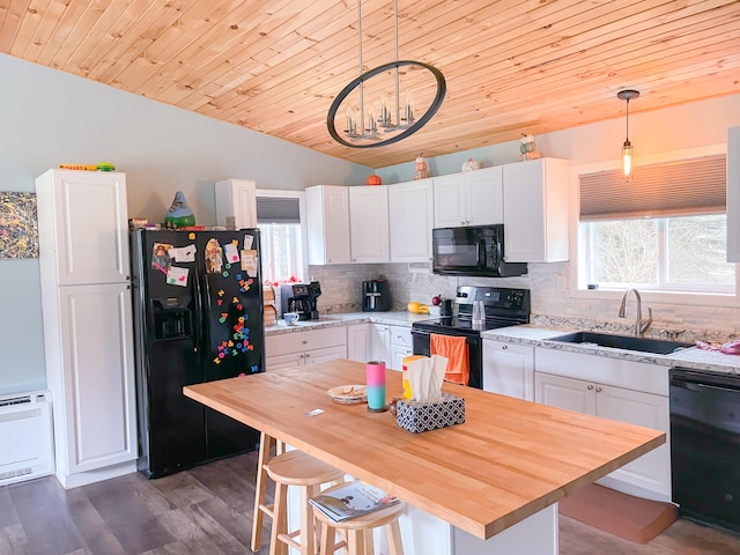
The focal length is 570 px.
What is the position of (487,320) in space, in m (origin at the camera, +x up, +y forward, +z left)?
(-0.35, 4.60, -0.96)

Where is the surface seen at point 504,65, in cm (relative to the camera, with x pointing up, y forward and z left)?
(123, 327, -78)

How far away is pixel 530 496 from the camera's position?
138 cm

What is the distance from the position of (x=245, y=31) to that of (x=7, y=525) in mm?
3085

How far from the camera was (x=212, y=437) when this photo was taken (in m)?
4.04

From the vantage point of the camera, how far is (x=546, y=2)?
2600mm

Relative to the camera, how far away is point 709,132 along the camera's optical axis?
3.41 meters

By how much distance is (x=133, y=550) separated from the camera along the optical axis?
2883 millimetres

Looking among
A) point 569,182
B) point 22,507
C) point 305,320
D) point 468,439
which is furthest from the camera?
point 305,320

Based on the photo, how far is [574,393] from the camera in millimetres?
3500

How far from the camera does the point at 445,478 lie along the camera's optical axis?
1.52 metres

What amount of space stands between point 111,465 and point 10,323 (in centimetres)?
121

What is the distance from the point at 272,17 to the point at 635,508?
3.34 metres

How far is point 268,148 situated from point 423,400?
12.0 feet

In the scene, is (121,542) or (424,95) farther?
(424,95)

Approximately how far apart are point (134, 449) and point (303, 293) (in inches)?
74.8

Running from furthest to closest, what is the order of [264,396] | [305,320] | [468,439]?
[305,320] → [264,396] → [468,439]

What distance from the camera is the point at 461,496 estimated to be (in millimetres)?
1396

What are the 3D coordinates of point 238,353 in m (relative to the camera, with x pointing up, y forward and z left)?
(-0.55, 4.12, 0.96)

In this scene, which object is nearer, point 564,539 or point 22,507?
point 564,539

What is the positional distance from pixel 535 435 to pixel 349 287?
3.90 m

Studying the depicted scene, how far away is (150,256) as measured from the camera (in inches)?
148

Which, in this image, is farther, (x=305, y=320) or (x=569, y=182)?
(x=305, y=320)
